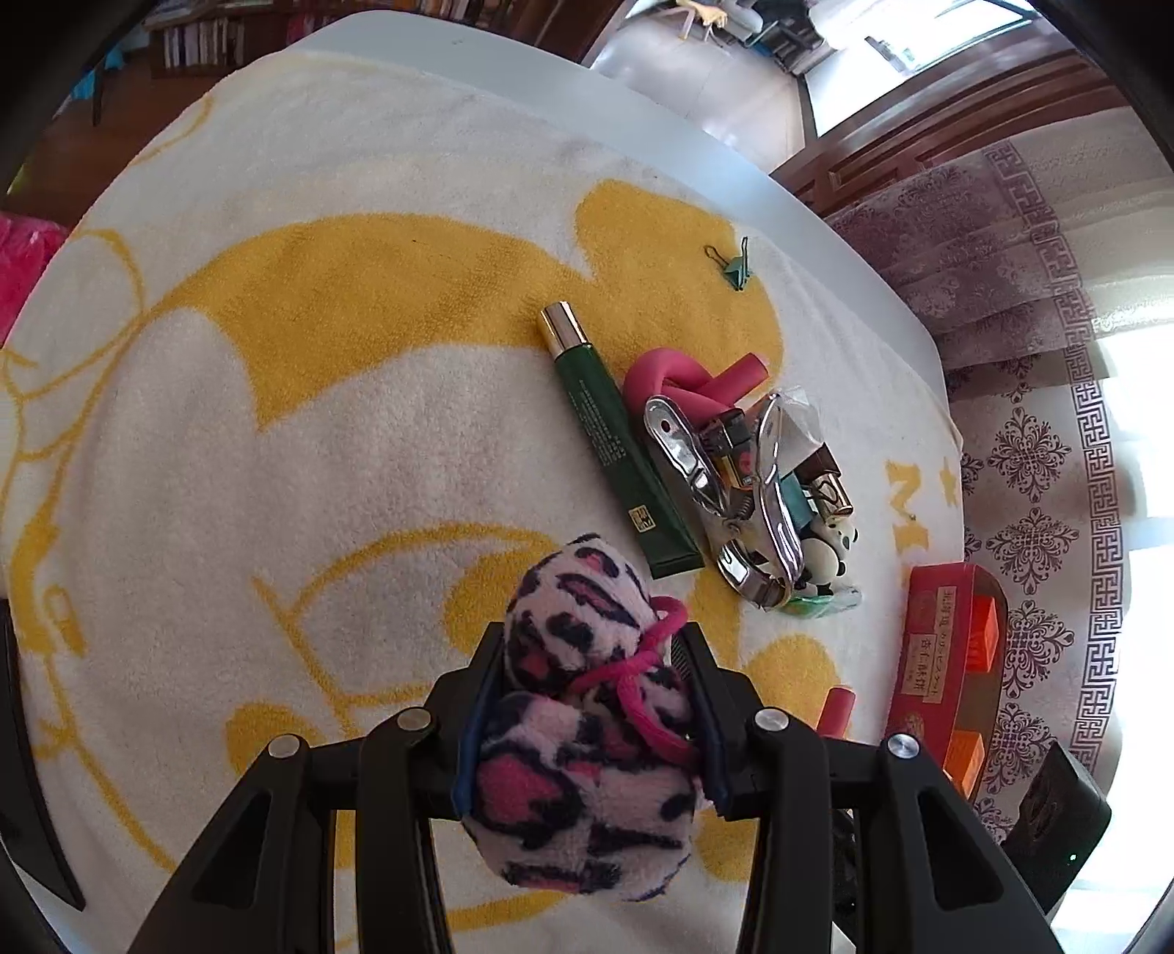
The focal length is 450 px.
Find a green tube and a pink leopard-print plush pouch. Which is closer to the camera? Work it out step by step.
Green tube: pixel (609, 433), depth ≈ 18.0 cm
Pink leopard-print plush pouch: pixel (580, 741), depth ≈ 7.9 cm
Compare the depths: 7.9 < 18.0
Closer: pink leopard-print plush pouch
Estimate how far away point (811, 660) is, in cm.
23.7
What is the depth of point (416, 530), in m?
0.155
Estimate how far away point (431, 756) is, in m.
0.071
